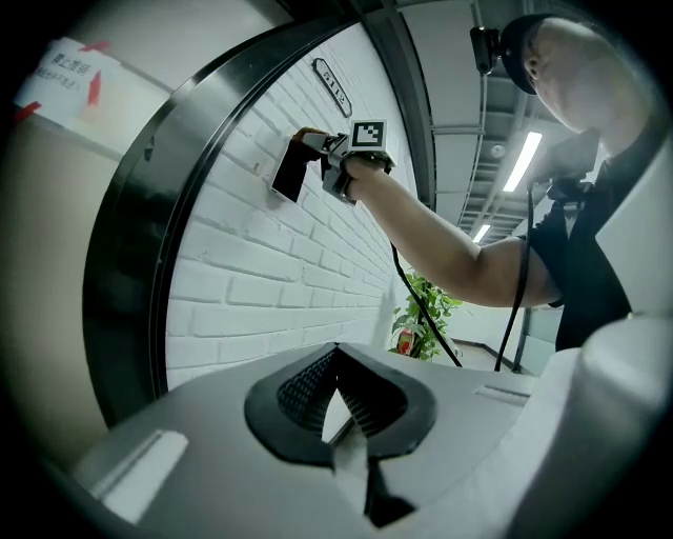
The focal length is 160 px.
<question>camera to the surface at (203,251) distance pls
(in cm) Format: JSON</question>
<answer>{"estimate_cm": 21.6}</answer>
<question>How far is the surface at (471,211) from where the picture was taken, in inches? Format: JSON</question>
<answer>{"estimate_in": 117.8}</answer>
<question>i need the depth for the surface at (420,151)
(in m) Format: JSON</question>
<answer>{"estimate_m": 2.150}</answer>
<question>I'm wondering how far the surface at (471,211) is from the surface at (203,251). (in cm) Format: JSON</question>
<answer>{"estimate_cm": 459.8}</answer>
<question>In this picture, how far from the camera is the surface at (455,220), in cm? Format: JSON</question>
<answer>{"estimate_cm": 339.2}</answer>
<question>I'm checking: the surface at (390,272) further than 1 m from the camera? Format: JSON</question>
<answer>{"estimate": true}</answer>
